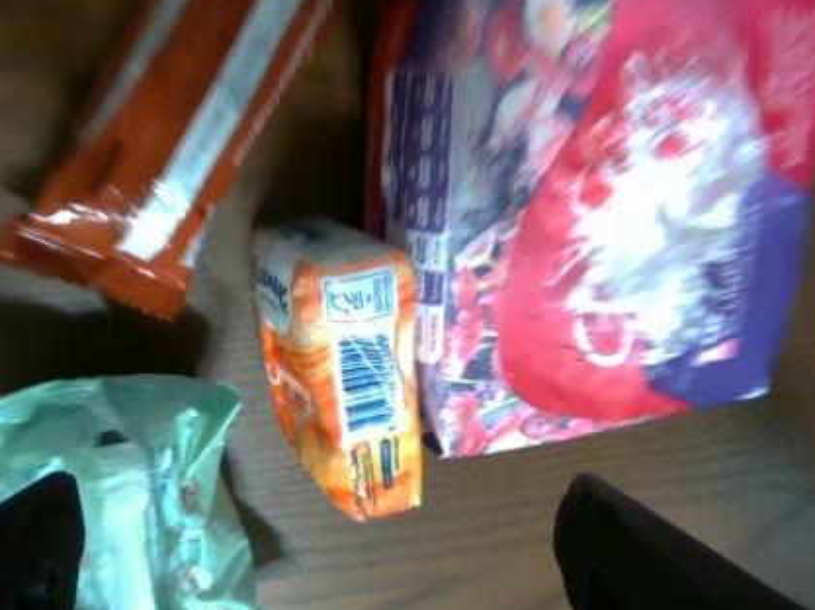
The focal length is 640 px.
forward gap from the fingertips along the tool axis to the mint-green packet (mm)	56
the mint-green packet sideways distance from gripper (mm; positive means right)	-66
